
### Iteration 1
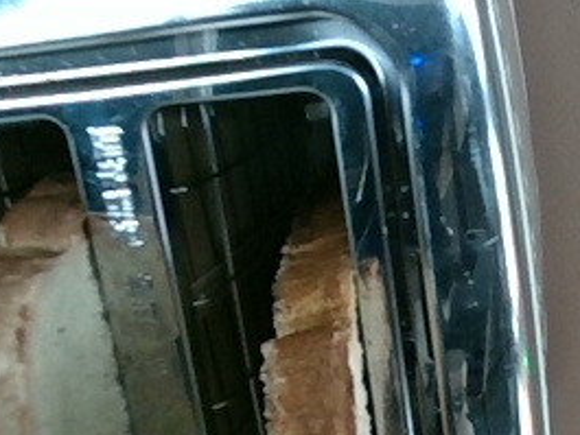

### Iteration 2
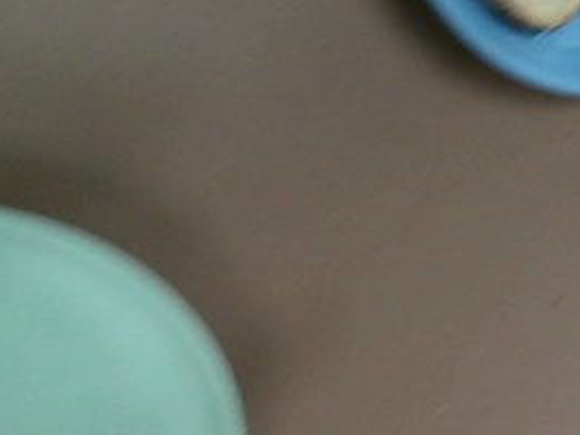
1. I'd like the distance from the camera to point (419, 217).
Roughly 0.333 m.
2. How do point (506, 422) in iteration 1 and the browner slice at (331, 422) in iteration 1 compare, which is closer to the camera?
The browner slice at (331, 422) in iteration 1 is closest.
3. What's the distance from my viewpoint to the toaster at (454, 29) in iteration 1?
About 0.147 m.
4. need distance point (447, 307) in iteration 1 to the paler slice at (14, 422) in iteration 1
Looks like 0.077 m.
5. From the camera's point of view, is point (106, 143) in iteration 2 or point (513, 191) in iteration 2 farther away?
That would be point (513, 191) in iteration 2.
